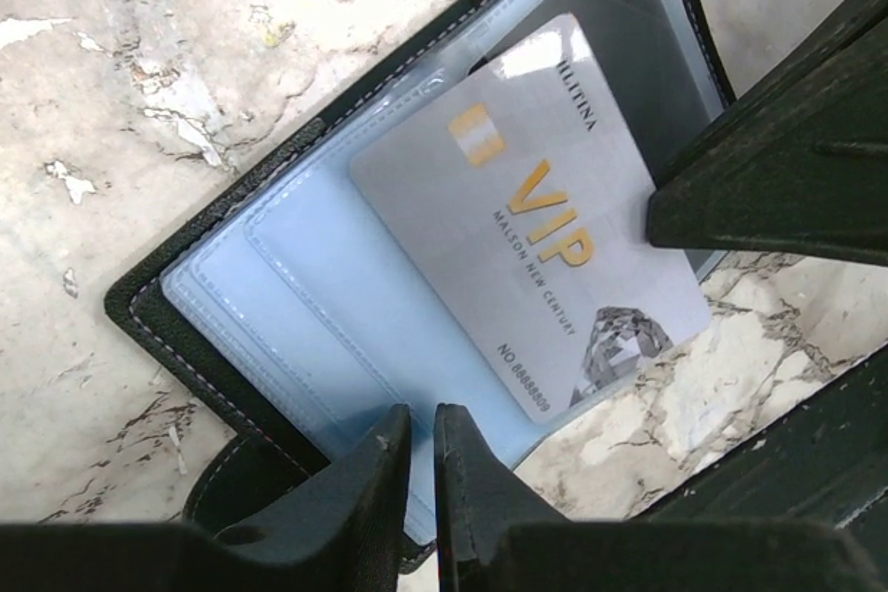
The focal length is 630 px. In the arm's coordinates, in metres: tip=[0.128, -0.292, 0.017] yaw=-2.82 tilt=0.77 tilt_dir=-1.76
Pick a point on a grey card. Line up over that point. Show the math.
Grey card: pixel (503, 181)
Where the gripper would land: (416, 412)
Offset right in the image ~ 0.016 m
Offset up in the image ~ 0.055 m
Image right, in the arm's axes = (cos(yaw), sin(yaw)) = (cos(-2.82), sin(-2.82)) = (-0.949, -0.316)
Image up, in the arm's axes = (-sin(yaw), cos(yaw)) = (0.316, -0.949)
Move = offset right * image right + offset up * image up = 0.016 * (-0.949, -0.316) + 0.055 * (0.316, -0.949) = (0.002, -0.057) m
New position = tip + move = (0.128, -0.292) + (0.002, -0.057) = (0.130, -0.349) m
Length of the move = sqrt(0.002**2 + (-0.057)**2) = 0.057 m
Already lined up (within 0.02 m)? 0.057 >= 0.02, so no
